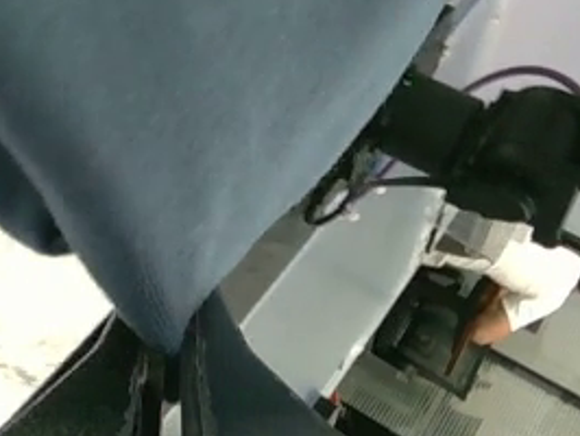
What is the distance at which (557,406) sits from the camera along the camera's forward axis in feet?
14.360

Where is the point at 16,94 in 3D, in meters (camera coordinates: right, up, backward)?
(-0.038, 0.017, -0.114)

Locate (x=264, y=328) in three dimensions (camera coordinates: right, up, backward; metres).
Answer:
(-0.020, -0.080, -0.630)

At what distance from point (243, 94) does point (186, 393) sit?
5.9 cm

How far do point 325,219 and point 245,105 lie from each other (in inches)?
16.81

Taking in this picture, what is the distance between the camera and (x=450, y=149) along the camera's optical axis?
58.3cm

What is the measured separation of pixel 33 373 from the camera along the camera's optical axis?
35.2 cm

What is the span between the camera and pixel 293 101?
149 millimetres

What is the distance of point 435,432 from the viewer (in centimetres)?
446.4

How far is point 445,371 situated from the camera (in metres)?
4.027

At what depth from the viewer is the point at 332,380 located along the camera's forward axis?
1.032 metres

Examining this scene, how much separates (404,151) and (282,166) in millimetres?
454

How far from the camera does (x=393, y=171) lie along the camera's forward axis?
68.6 centimetres

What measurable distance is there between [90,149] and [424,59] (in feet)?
1.953

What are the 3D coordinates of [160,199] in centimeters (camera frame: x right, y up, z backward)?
(-1.9, 0.3, -12.4)

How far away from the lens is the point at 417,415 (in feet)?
14.730

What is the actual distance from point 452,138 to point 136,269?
1.589 feet
